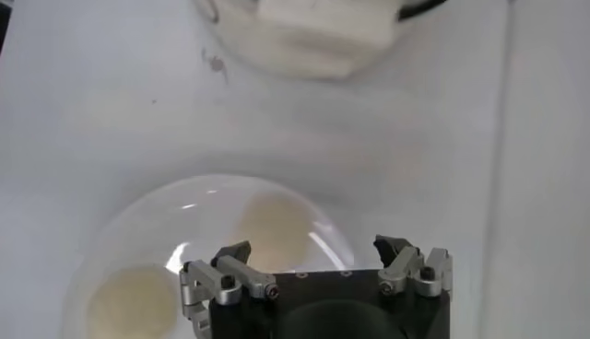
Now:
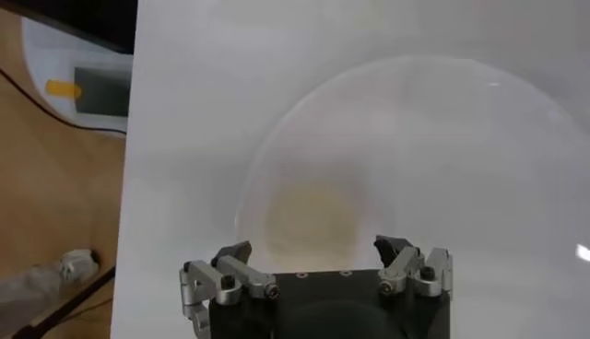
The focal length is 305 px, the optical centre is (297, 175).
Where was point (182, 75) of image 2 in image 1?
[27, 161]
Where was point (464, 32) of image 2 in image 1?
[279, 146]
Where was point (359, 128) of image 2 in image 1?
[186, 218]
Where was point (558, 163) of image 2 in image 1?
[336, 251]
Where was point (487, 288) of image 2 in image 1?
out of view
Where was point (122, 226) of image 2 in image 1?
out of view
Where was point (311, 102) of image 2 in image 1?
[147, 194]
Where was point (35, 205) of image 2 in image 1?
out of view
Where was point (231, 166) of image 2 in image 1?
[69, 245]
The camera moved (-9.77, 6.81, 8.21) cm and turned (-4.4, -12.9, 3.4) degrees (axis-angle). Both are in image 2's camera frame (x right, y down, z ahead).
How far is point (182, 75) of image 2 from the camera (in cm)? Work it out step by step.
Match in image 1: (27, 161)
Lens distortion: small
Corrected for the turn = (27, 161) rotated by (4.4, 12.9, -3.4) degrees = (129, 153)
Shift in y = 153 - 75 = 78 px
Pixels from centre = 153 - 175 = -22 px
Depth = (focal length × move down - pixels from centre × move ahead) / shift = (305 × 6.81 - (-22) × 8.21) / 78 = (2077.05 - (-180.62)) / 78 = 2257.67 / 78 = 28.9 cm
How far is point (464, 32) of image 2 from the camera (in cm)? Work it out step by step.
Match in image 1: (279, 146)
Lens distortion: small
Corrected for the turn = (279, 146) rotated by (4.4, 12.9, -3.4) degrees = (346, 121)
Shift in x = 346 - 464 = -118 px
Pixels from centre = 346 - 297 = 49 px
Depth = (focal length × move right - pixels from centre × move ahead) / shift = (305 × (-9.77) - 49 × 8.21) / (-118) = (-2979.85 - 402.29) / (-118) = -3382.14 / (-118) = 28.7 cm
